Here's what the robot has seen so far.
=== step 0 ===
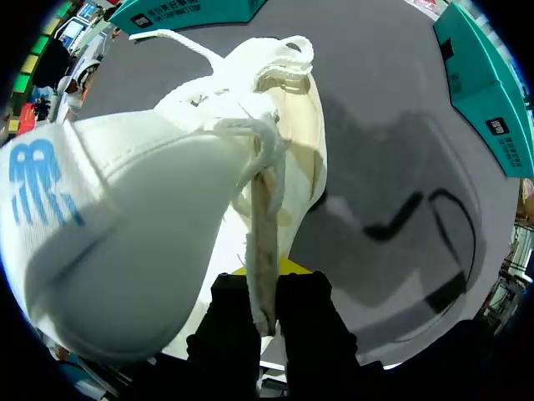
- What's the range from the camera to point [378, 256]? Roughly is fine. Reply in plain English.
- Point [378, 256] lies at roughly 203mm from the camera.
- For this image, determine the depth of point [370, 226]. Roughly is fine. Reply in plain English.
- Point [370, 226] sits 203mm from the camera.
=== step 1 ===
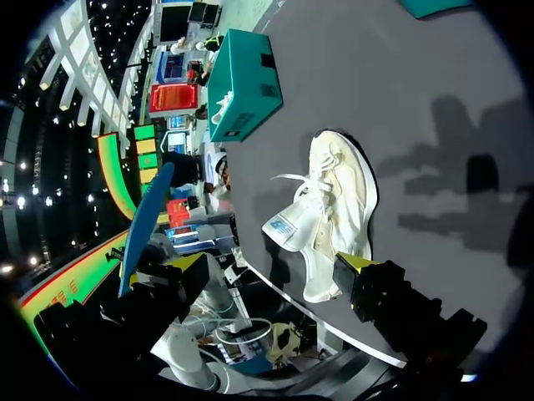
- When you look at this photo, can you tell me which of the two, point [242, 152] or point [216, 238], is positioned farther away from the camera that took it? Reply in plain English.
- Given point [242, 152] and point [216, 238], the farther one from the lens is point [216, 238].
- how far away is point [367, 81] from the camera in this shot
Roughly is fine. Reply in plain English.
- Point [367, 81] is at a depth of 216mm.
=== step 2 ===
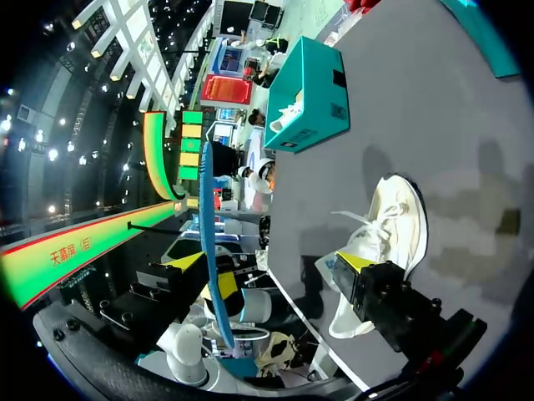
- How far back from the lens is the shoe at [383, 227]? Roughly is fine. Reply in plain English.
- The camera depth at the shoe at [383, 227] is 217mm.
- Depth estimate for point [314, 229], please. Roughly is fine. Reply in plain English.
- From where the picture was taken, point [314, 229] is about 548mm away.
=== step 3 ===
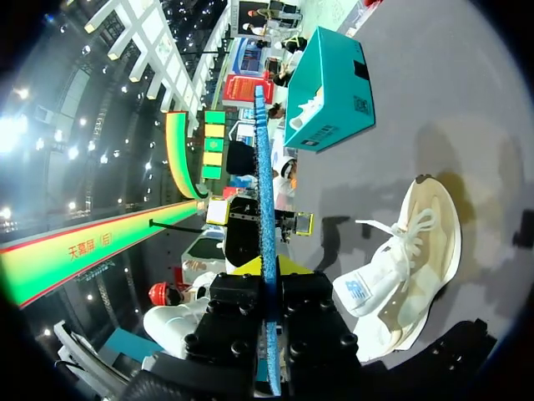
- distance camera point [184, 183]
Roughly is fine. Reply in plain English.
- Seen from the camera, point [184, 183] lies at a depth of 7217mm.
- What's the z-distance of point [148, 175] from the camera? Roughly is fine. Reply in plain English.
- Point [148, 175] is at a depth of 5780mm.
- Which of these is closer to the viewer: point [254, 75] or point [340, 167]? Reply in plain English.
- Of point [340, 167] and point [254, 75], the one nearer the lens is point [340, 167].
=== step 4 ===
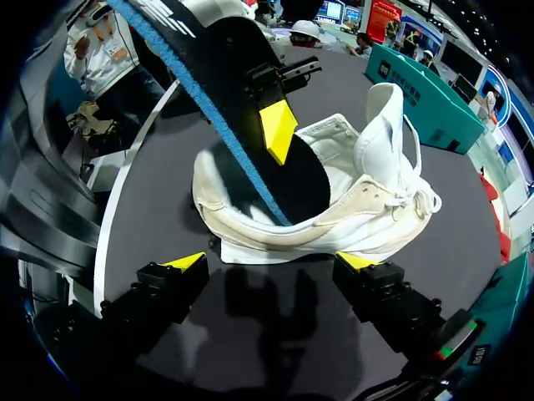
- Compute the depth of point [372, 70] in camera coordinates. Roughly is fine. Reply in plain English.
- From the lens, point [372, 70] is about 412mm away.
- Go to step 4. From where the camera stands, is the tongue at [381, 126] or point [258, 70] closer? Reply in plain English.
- The nearer to the camera, of the tongue at [381, 126] and point [258, 70], is the tongue at [381, 126].
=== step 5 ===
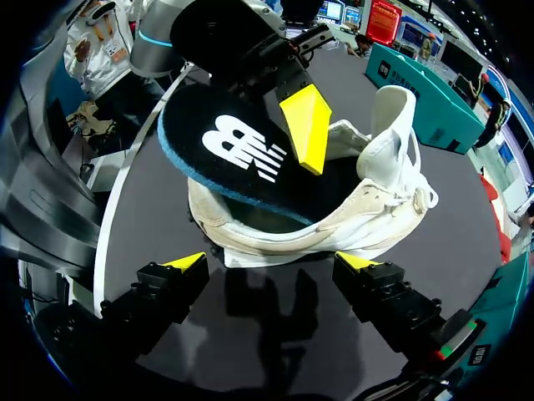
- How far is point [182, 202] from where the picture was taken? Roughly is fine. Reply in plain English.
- The depth of point [182, 202] is 220mm.
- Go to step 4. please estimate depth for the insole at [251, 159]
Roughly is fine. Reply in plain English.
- The insole at [251, 159] appears at a camera distance of 92mm.
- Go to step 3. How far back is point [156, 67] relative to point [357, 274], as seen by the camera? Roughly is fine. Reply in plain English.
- Behind point [357, 274], at a greater camera distance, sits point [156, 67], by 4219mm.
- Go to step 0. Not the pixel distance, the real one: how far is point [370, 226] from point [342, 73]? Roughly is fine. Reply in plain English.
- The actual distance between point [370, 226] and point [342, 73] is close to 214mm.
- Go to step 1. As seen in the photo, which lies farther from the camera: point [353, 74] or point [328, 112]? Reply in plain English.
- Of the two, point [353, 74] and point [328, 112], the farther is point [328, 112].
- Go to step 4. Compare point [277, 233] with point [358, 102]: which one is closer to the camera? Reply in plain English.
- Between point [277, 233] and point [358, 102], the one closer to the camera is point [277, 233].
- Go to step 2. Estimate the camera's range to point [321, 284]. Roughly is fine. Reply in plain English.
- Along the camera's viewing axis, point [321, 284] is 465mm out.
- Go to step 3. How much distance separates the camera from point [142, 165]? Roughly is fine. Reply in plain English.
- Along the camera's viewing axis, point [142, 165] is 5413mm out.
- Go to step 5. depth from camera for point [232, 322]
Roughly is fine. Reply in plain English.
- In camera coordinates, point [232, 322] has a depth of 150mm.
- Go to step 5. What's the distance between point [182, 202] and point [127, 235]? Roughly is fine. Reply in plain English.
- The real-world distance between point [182, 202] and point [127, 235] is approximately 109mm.
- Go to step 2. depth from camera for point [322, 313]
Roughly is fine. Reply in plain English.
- The range from the camera to point [322, 313] is 428mm.
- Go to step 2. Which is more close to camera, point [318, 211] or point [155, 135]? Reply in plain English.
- Between point [155, 135] and point [318, 211], the nearer to the camera turns out to be point [318, 211].
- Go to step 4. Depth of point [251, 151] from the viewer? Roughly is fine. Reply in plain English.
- Point [251, 151] has a depth from the camera of 93mm.
